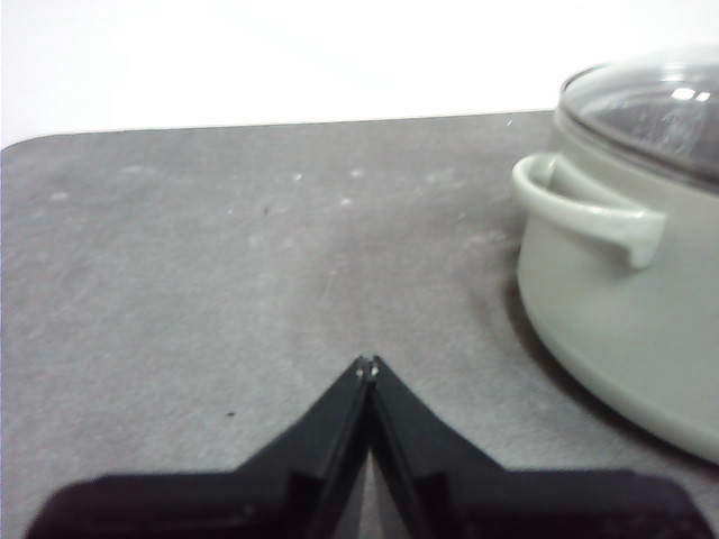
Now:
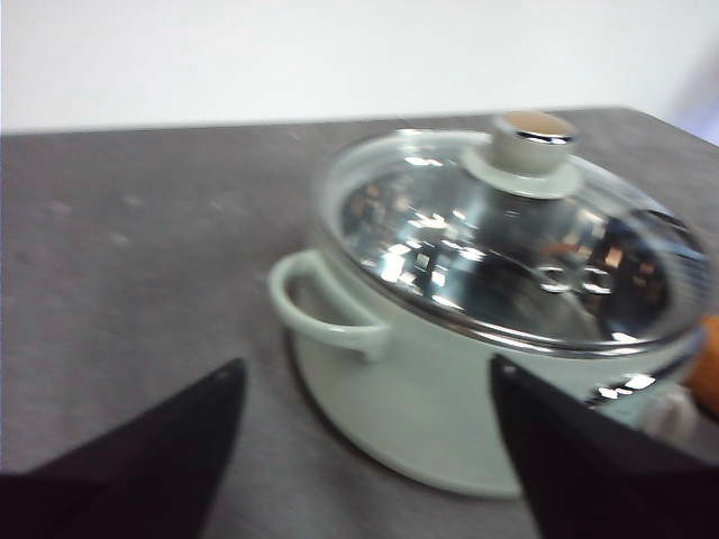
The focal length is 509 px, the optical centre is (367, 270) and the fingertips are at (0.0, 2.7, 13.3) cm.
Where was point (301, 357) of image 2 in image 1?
[529, 294]
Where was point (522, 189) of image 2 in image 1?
out of view
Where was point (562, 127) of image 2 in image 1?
out of view
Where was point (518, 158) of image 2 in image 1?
out of view
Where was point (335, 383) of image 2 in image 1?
[575, 310]
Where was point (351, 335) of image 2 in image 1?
[614, 220]
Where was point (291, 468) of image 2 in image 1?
[518, 415]
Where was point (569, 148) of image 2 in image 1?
out of view
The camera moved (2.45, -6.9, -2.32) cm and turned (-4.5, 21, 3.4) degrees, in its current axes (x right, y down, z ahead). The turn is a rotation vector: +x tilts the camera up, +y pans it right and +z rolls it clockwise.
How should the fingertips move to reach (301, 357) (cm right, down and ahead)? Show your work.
In image 1: (529, 294)
Lens distortion: small
With the camera's turn undone = (529, 294) rotated by (4.5, -21, -3.4) degrees = (337, 250)
Shift in y = 250 - 357 = -107 px
Pixels from centre = 250 - 270 = -20 px
Depth = (focal length · move down - pixels from centre · move ahead) / shift = (509 · (-6.9) - (-20) · (-2.32)) / (-107) = (-3512.1 - 46.4) / (-107) = -3558.5 / (-107) = 33.3 cm
Right of the camera = (x - centre x) · depth / focal length = (301 - 367) · 33.3 / 509 = -4.3 cm
Down from the camera = (y - centre y) · depth / focal length = (357 - 270) · 33.3 / 509 = 5.7 cm
From the fingertips = (right, down, depth) - fingertips = (-4.3, 5.7, 33.3) - (0.0, 2.7, 13.3) = (-4.3, 3.0, 20.0) cm
Would the fingertips close on that exact spot? no
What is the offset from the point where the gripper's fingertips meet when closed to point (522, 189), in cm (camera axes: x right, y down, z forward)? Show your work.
In image 1: out of view, so can't triangulate
Estimated depth ≈ 27.4 cm
Right of the camera = (x - centre x) · depth / focal length = (522 - 367) · 27.4 / 509 = 8.3 cm
Down from the camera = (y - centre y) · depth / focal length = (189 - 270) · 27.4 / 509 = -4.4 cm
From the fingertips = (right, down, depth) - fingertips = (8.3, -4.4, 27.4) - (0.0, 2.7, 13.3) = (8.3, -7.1, 14.1) cm
Would the fingertips close on that exact spot? no
